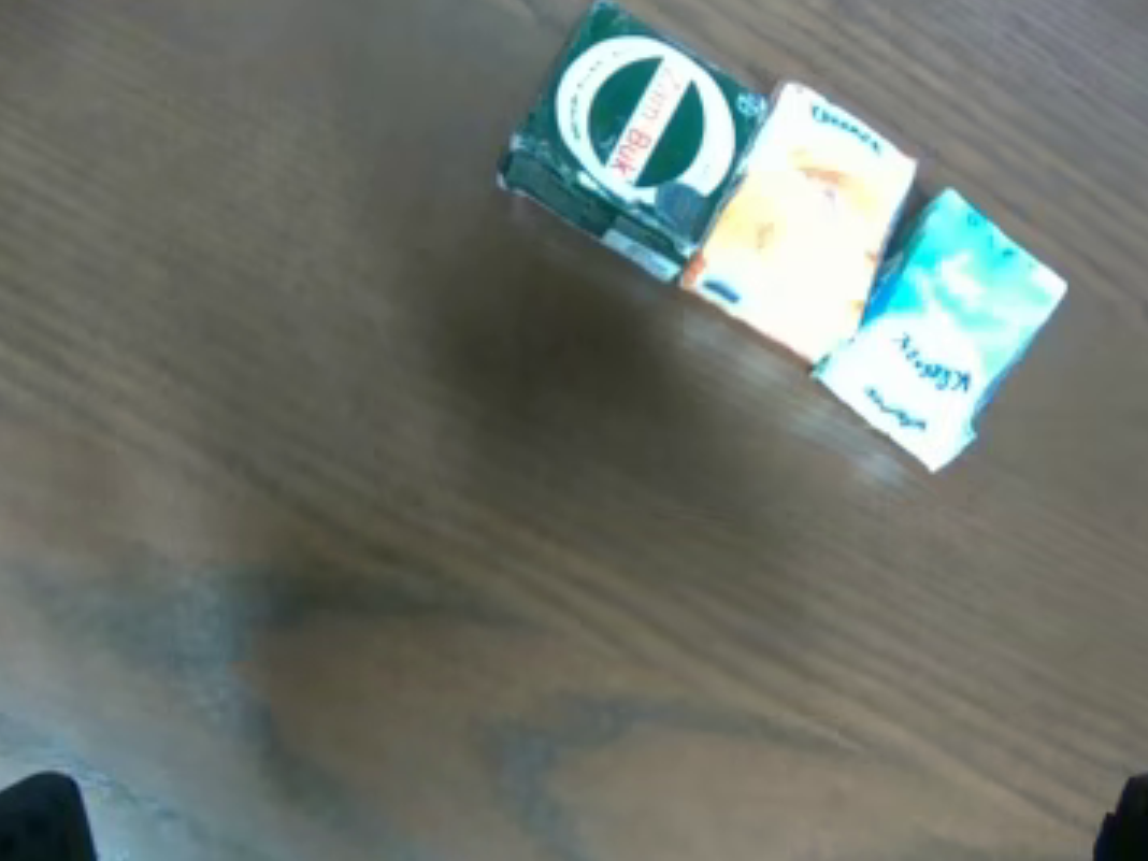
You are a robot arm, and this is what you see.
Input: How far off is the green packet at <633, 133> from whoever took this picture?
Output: 30.6 centimetres
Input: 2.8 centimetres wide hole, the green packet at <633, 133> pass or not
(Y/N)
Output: N
